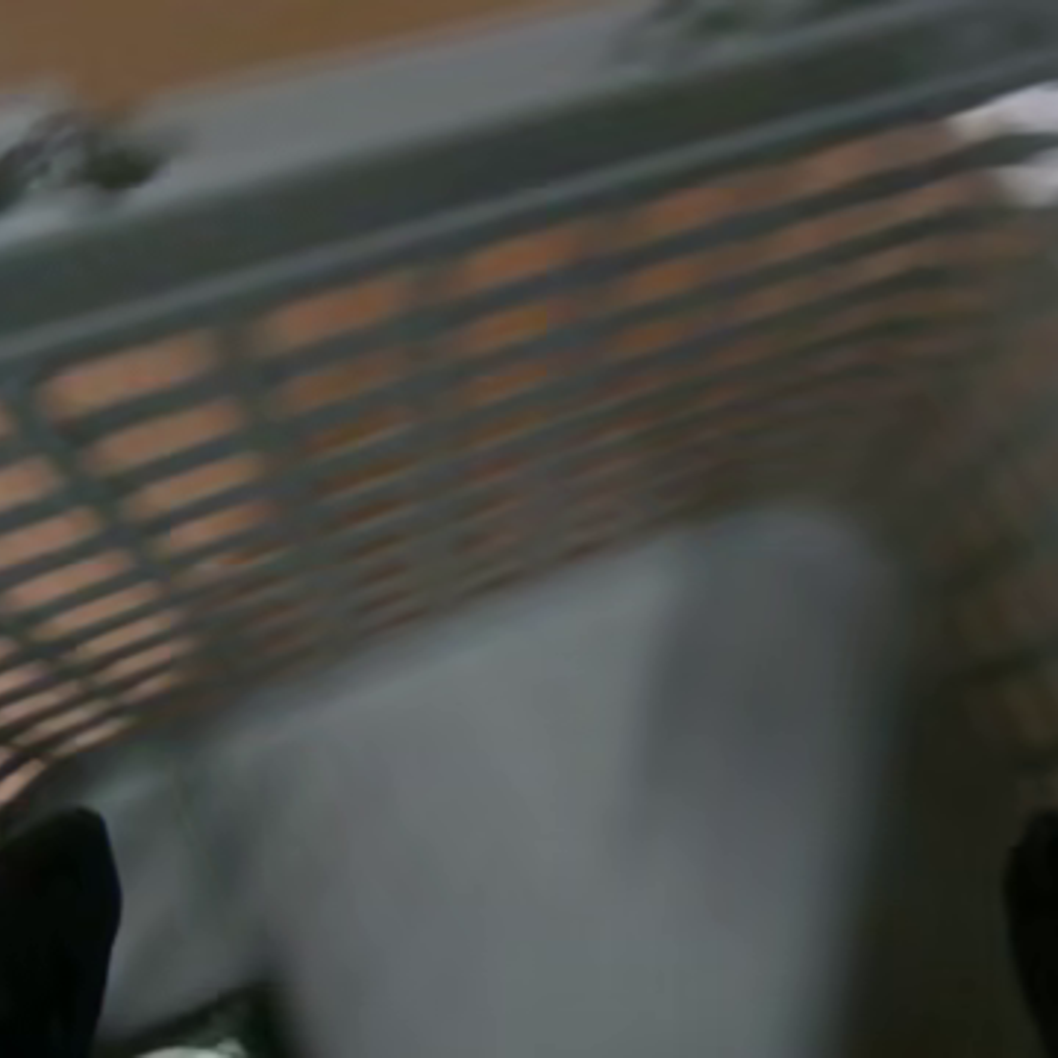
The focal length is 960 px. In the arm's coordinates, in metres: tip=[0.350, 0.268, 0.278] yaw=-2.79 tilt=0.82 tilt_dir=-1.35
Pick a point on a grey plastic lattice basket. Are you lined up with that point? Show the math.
Grey plastic lattice basket: pixel (66, 456)
Spot straight below the gripper: (443, 879)
Error right in the image ≈ -0.081 m
Error up in the image ≈ 0.072 m
Image right, in the arm's axes = (cos(yaw), sin(yaw)) = (cos(-2.79), sin(-2.79)) = (-0.939, -0.344)
Image up, in the arm's axes = (-sin(yaw), cos(yaw)) = (0.344, -0.939)
Move = error right · image right + error up · image up = -0.081 · (-0.939, -0.344) + 0.072 · (0.344, -0.939) = (0.101, -0.040) m
New position = tip + move = (0.350, 0.268) + (0.101, -0.040) = (0.451, 0.228) m
Distance to move = √(0.101² + (-0.040)²) = 0.109 m
Lined up (within 0.02 m)? 0.109 ≥ 0.02, so no
